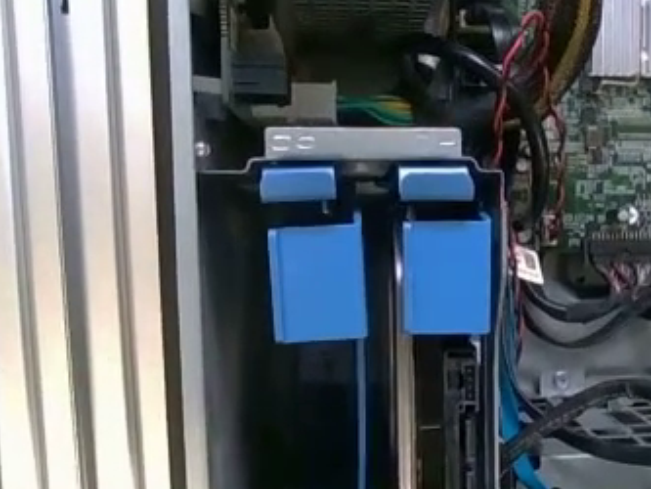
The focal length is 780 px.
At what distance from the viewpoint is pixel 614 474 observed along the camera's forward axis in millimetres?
231

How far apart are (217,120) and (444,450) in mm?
93

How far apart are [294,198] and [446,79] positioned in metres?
0.104

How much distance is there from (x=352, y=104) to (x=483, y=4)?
91 millimetres

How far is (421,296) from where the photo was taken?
175 millimetres

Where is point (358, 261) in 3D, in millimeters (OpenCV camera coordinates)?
(8, 4, 176)

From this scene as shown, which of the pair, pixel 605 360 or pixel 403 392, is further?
pixel 605 360

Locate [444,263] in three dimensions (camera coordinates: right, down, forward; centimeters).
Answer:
(2.7, 0.4, 17.5)

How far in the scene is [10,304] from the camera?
0.326 meters

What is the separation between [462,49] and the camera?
0.776 feet

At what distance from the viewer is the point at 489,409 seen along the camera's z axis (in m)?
0.182

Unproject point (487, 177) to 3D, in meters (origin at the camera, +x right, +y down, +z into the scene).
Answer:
(0.037, -0.015, 0.176)

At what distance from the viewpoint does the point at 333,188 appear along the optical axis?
0.172 m

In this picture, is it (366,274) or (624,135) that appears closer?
(366,274)

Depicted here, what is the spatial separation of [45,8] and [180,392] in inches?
8.54

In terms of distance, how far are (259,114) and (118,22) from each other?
151 millimetres

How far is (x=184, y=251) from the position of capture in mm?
165

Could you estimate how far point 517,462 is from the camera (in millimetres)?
218

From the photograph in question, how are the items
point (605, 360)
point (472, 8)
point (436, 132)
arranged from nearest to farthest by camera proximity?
point (436, 132), point (472, 8), point (605, 360)

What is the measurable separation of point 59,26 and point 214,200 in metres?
0.186

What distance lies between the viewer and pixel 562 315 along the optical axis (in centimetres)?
30.6

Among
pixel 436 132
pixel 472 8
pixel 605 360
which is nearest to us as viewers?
pixel 436 132

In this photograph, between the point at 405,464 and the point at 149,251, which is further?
the point at 149,251
